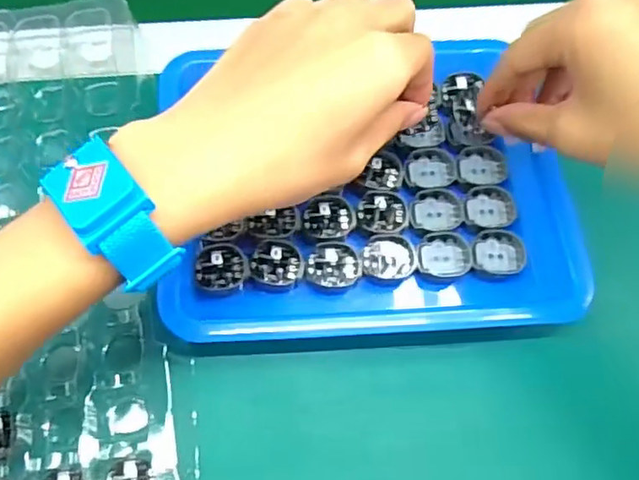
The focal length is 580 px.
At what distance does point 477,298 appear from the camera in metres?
0.32

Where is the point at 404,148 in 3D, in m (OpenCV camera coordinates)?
(0.049, -0.053, 0.344)

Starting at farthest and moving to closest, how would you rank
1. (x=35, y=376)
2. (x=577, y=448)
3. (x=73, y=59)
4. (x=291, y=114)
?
(x=73, y=59) → (x=577, y=448) → (x=35, y=376) → (x=291, y=114)

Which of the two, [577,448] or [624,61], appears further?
[577,448]

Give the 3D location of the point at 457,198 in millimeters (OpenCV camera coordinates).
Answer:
(76, -23, 337)

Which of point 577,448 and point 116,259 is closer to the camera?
point 116,259

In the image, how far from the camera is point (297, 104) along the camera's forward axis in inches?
8.67

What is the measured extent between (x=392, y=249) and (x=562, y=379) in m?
0.11

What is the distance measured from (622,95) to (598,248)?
0.11m

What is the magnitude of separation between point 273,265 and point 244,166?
0.10m

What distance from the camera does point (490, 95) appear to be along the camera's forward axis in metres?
0.31

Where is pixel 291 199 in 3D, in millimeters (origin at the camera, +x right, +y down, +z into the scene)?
(-11, -16, 232)

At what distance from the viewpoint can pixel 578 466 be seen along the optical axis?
310mm

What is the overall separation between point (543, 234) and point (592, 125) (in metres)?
0.08

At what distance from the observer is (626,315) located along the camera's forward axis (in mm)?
331

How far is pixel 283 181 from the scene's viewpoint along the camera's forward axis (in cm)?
22.3

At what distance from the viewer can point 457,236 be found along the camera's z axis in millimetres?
327

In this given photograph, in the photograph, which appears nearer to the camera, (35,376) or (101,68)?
(35,376)

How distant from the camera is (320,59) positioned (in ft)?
0.73

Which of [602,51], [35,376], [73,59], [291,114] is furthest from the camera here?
[73,59]

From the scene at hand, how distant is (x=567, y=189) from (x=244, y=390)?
0.667 ft

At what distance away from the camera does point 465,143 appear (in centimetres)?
35.1

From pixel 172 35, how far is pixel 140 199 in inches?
8.68
